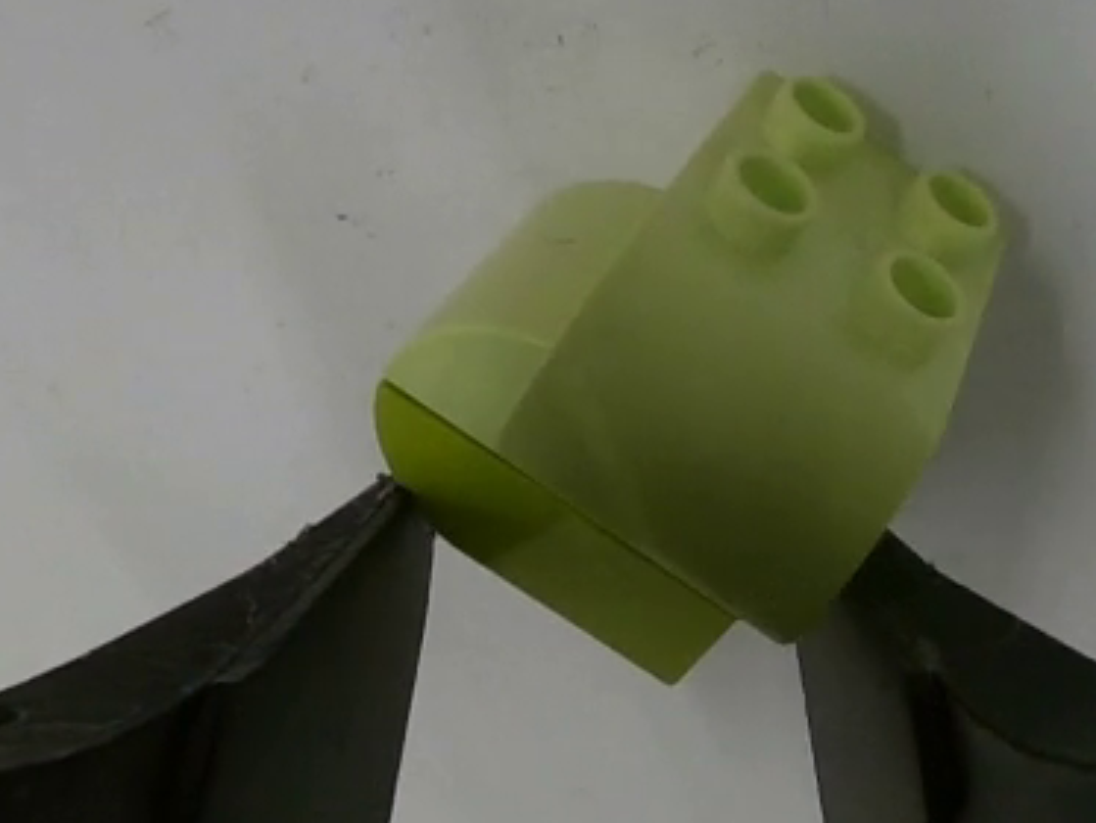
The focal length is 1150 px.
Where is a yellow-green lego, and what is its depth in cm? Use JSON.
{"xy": [671, 410], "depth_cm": 9.9}
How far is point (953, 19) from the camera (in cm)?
10.8
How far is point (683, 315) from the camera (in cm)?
10.0
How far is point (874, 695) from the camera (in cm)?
9.9
